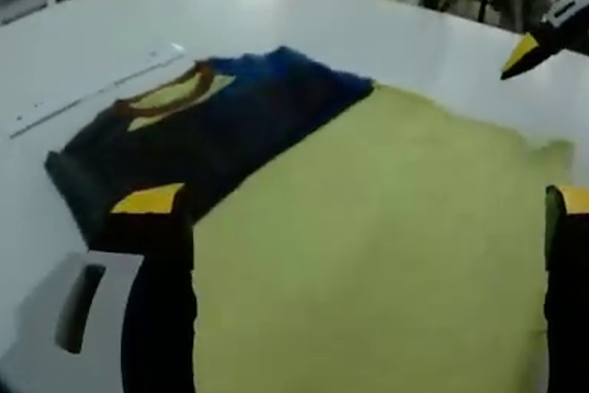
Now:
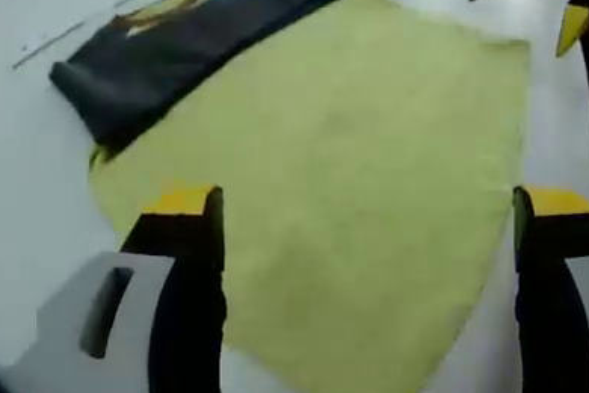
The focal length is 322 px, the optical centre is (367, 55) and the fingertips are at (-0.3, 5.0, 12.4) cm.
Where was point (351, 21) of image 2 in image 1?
[382, 127]
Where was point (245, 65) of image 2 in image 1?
[262, 187]
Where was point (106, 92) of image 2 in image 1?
[105, 205]
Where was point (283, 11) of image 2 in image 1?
[303, 114]
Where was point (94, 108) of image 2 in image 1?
[92, 222]
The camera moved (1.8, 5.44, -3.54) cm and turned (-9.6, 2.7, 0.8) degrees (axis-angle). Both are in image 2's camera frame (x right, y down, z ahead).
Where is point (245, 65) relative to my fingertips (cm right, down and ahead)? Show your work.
Match in image 1: (262, 187)
Lens distortion: too large to triangulate
Depth by eye ≈ 26.2 cm
Right of the camera ≈ -10.5 cm
Down from the camera ≈ 0.9 cm
Offset = (right, down, depth) - fingertips = (-10.5, 0.9, 26.2) - (-0.3, 5.0, 12.4) = (-10.2, -4.1, 13.8) cm
Between the fingers? no
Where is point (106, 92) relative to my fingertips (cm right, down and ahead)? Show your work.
Match in image 1: (105, 205)
Lens distortion: too large to triangulate
Depth by eye ≈ 20.2 cm
Right of the camera ≈ -21.9 cm
Down from the camera ≈ 3.1 cm
Offset = (right, down, depth) - fingertips = (-21.9, 3.1, 20.2) - (-0.3, 5.0, 12.4) = (-21.6, -1.9, 7.8) cm
Between the fingers? no
